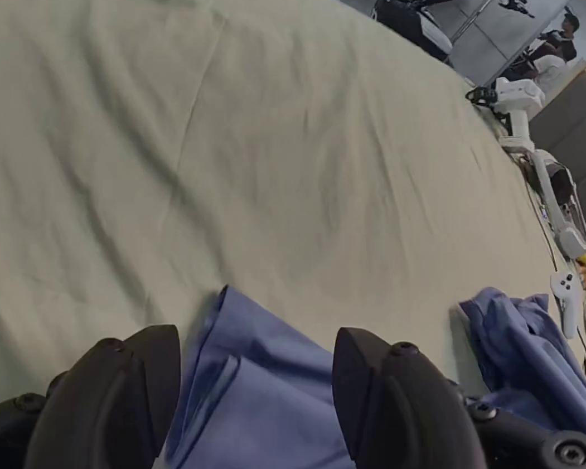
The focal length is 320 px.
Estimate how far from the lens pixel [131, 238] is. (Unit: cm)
I'd estimate 16.5 centimeters.

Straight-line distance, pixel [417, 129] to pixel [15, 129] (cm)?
Around 46.5 centimeters, point to point.

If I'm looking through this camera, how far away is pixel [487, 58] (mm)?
About 2240 millimeters.

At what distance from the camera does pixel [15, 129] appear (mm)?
About 147 millimeters.

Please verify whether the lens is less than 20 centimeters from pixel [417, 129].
no

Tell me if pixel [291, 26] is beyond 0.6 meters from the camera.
no

